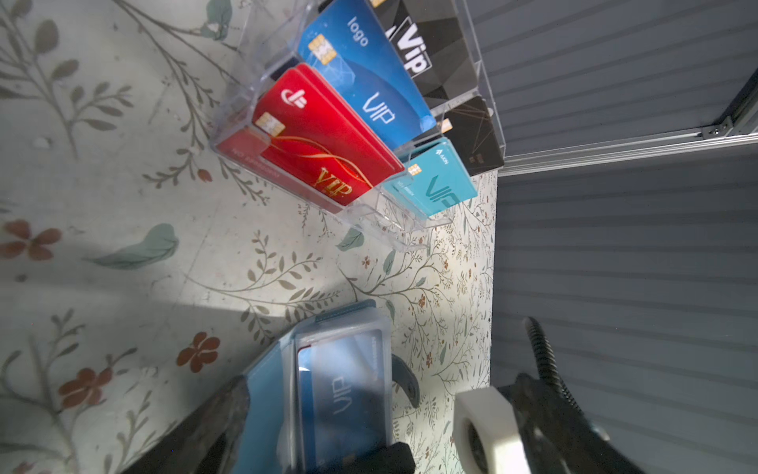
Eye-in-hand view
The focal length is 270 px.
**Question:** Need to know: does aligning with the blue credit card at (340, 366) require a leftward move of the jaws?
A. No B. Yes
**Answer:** B

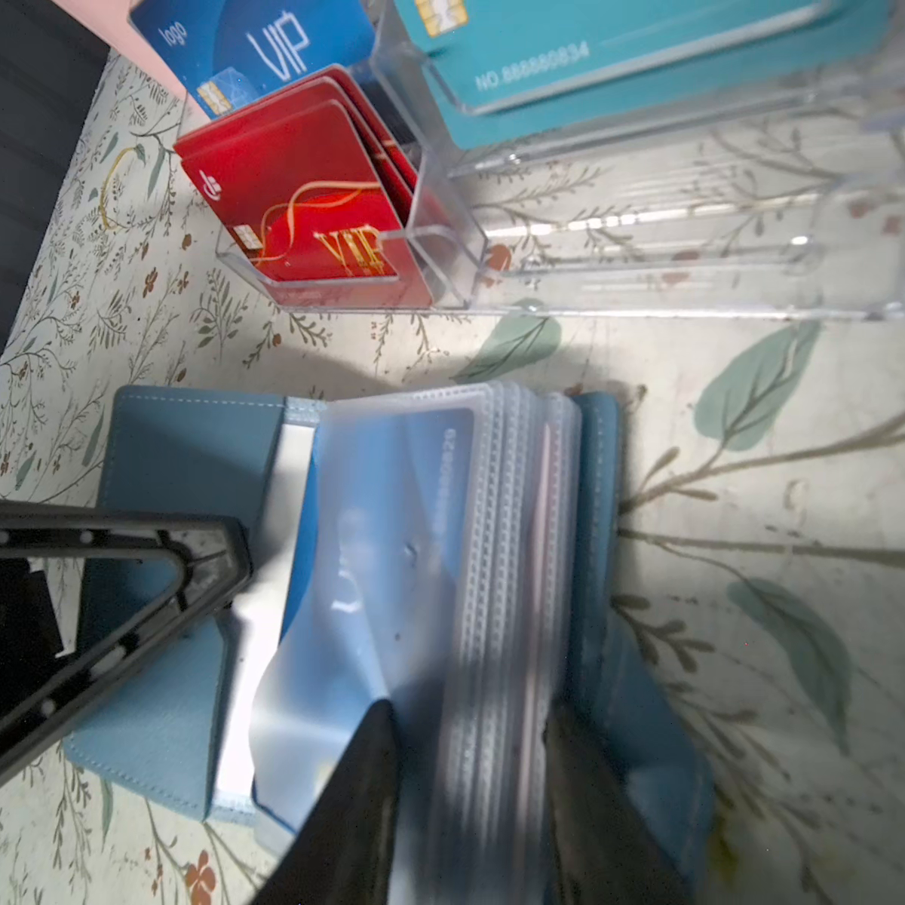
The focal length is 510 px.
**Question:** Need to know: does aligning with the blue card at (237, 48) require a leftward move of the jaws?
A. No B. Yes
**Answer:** B

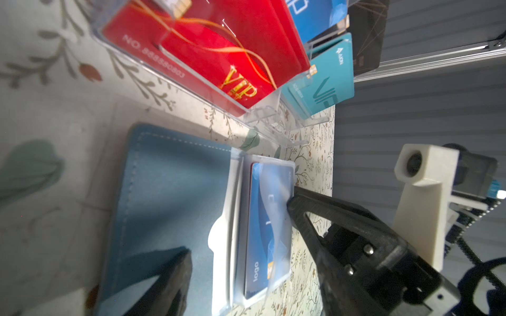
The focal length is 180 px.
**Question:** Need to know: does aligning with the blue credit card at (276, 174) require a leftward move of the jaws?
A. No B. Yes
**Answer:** A

